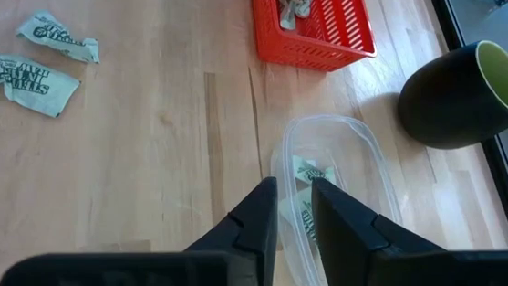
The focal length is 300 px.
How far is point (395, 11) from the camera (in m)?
0.439
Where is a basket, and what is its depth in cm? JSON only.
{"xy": [343, 37], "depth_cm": 31.9}
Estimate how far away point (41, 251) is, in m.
0.171
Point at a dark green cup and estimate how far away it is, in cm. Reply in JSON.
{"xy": [467, 89], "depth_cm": 27.8}
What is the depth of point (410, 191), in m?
0.328
